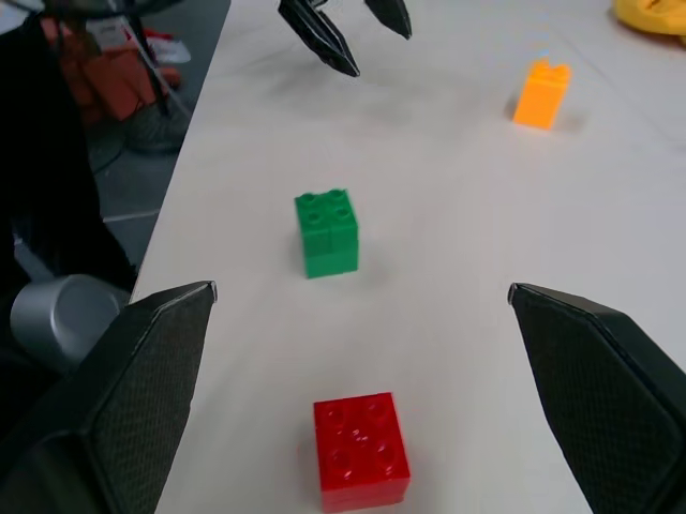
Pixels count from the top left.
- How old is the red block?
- Can't tell from the photo.
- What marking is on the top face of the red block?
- Round raised studs.
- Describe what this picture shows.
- Colourful toy building blocks sit spread out on a pale tabletop, with dark gripper fingers reaching in from the sides.
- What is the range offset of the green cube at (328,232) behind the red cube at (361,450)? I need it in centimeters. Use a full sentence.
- The depth offset of the green cube at (328,232) relative to the red cube at (361,450) is 7.6 cm.
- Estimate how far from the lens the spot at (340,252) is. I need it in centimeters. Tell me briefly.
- The camera depth at the spot at (340,252) is 23.4 cm.
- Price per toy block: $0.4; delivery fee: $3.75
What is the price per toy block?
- Each toy block costs $0.4.
